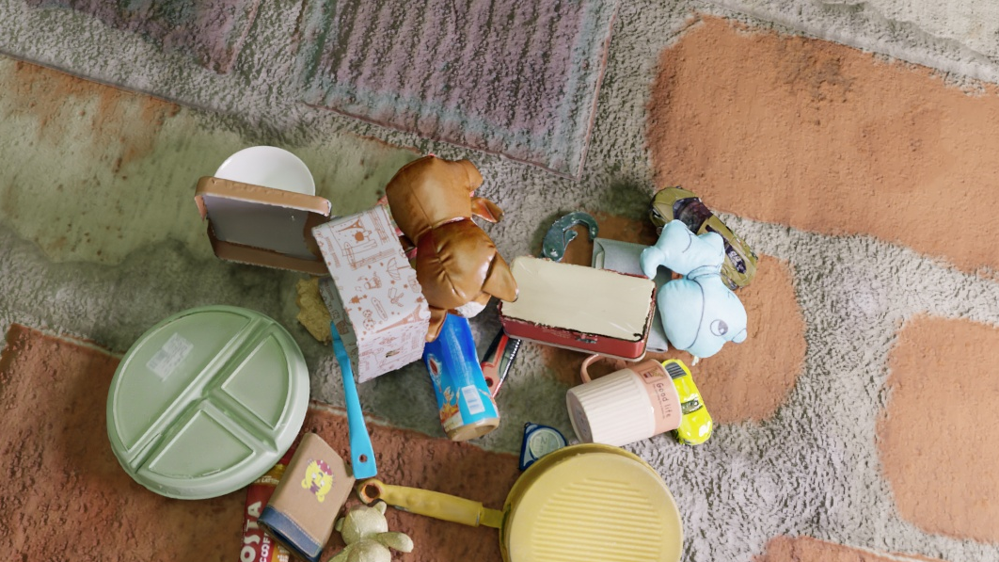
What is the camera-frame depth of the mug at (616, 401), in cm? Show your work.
Edge pixels: (565, 401), (680, 401)
Actual span across the line of sight ≈ 13.1 cm
Span in the image = 680 − 565 = 115 px
Focal length ≈ 860 px
Depth = focal length × actual span / span in the image = 860 × 13.1 / 115 = 98.0 cm
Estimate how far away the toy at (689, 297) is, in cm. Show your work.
Edge pixels: (669, 221), (716, 353)
Actual span across the line of sight ≈ 16.5 cm
Span in the image = √((716 − 669)² + (353 − 221)²) = 140 px
Depth = focal length × actual span / span in the image = 860 × 16.5 / 140 = 101.4 cm
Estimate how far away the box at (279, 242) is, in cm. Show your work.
Edge pixels: (204, 176), (413, 362)
Actual span across the line of sight ≈ 29.2 cm
Span in the image = √((413 − 204)² + (362 − 176)²) = 280 px
Depth = focal length × actual span / span in the image = 860 × 29.2 / 280 = 89.7 cm
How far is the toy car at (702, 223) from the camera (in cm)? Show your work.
Edge pixels: (654, 195), (755, 274)
Actual span across the line of sight ≈ 15.6 cm
Span in the image = √((755 − 654)² + (274 − 195)²) = 128 px
Depth = focal length × actual span / span in the image = 860 × 15.6 / 128 = 104.8 cm
